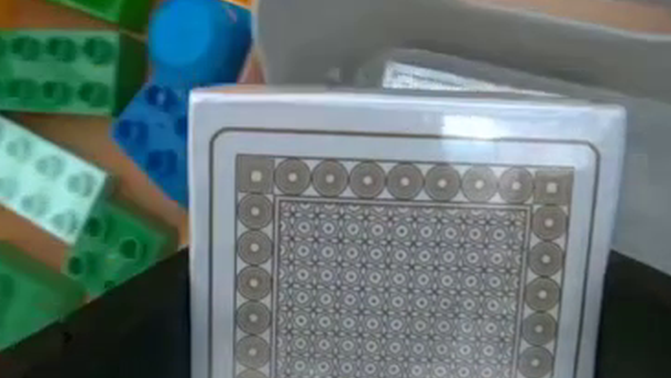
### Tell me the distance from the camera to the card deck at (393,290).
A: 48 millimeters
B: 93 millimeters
B

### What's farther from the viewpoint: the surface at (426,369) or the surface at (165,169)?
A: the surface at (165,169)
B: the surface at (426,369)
A

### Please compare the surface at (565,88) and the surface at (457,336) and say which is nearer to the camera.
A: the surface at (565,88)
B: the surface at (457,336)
B

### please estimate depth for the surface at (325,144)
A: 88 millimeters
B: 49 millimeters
A

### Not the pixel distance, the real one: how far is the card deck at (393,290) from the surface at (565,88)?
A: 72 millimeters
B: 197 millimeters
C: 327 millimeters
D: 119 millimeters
D

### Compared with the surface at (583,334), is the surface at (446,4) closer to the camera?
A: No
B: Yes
A

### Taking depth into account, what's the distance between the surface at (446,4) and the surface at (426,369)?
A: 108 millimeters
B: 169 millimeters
A

